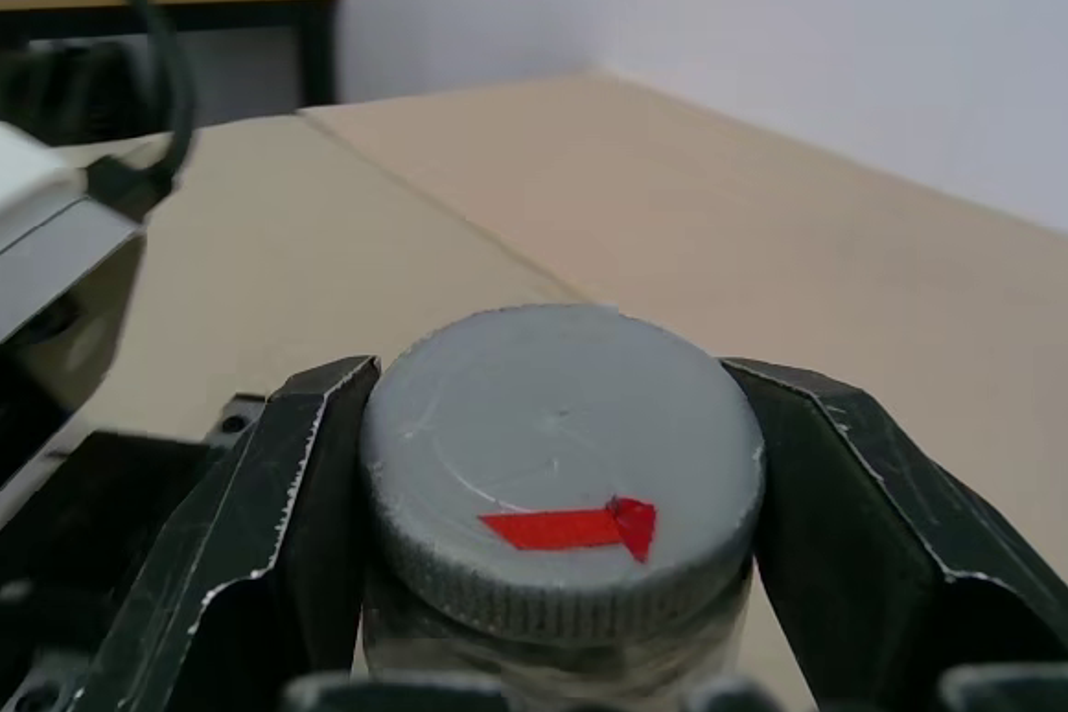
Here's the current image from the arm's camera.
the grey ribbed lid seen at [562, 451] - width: 1.7 in
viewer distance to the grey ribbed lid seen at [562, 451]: 3.1 in
